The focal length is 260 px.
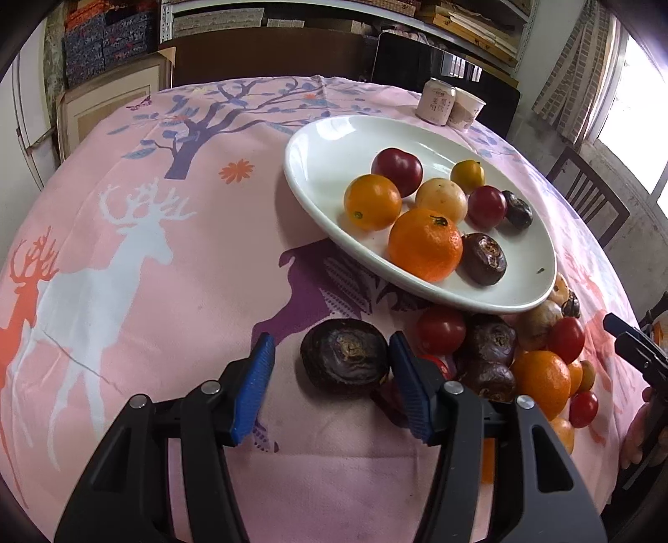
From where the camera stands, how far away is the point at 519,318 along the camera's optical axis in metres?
0.141

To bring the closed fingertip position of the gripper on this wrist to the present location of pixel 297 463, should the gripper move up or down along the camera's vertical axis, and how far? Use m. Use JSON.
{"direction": "down", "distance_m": 0.050}

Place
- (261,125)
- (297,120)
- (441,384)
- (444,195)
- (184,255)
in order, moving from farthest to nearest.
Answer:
(297,120) > (261,125) > (444,195) > (184,255) > (441,384)

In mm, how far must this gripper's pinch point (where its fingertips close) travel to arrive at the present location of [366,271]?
55

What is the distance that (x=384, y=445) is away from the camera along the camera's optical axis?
103mm

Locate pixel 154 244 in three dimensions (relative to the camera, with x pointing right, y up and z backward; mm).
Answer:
(-120, 21, -145)

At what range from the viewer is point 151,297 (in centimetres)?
12.4

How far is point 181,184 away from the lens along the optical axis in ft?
0.613

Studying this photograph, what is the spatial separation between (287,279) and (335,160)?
128 mm

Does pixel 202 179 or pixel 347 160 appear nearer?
pixel 202 179

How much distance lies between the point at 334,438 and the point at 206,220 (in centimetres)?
16.1

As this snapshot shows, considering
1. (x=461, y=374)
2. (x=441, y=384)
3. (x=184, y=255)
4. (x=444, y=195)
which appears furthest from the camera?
(x=444, y=195)

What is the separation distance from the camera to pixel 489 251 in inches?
5.99

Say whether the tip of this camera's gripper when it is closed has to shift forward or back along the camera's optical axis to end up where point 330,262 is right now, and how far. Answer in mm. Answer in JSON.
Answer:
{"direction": "forward", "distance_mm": 34}

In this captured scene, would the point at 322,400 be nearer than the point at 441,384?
No

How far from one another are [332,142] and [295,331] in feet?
0.596

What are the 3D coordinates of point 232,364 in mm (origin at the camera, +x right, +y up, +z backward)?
(-40, -36, -95)

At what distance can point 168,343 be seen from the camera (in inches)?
4.44

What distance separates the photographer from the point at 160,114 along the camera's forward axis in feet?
0.945

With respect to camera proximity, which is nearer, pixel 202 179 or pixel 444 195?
pixel 444 195

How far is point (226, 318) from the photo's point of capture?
12.9 centimetres

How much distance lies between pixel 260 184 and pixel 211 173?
0.053 m

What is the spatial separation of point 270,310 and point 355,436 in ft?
0.261

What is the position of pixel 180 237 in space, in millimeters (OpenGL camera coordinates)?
(-102, 26, -154)

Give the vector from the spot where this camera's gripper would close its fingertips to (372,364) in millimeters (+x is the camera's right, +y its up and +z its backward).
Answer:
(18, -4, 25)

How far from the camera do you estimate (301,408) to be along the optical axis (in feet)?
0.358

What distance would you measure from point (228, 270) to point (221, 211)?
0.056m
